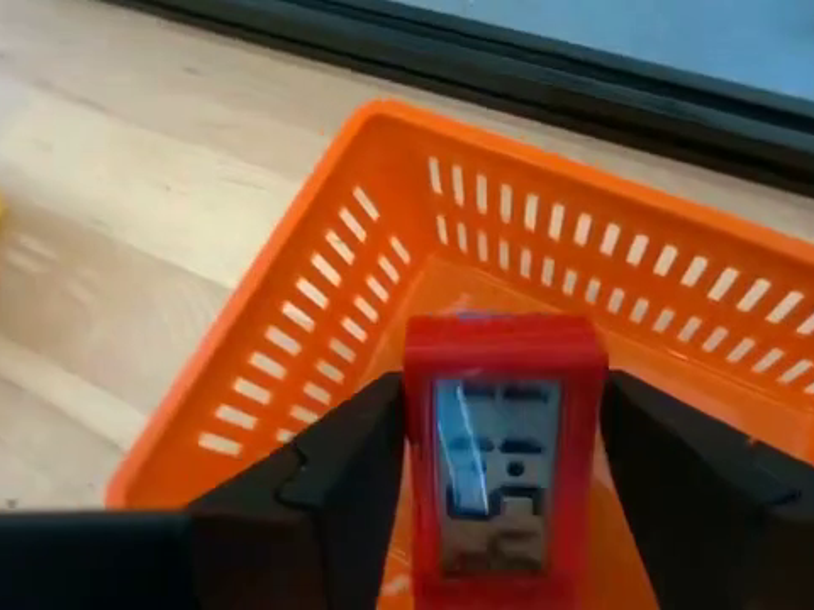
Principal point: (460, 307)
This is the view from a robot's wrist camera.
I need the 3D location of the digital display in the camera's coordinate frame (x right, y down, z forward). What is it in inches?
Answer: [0.3, 0.8, 3.6]
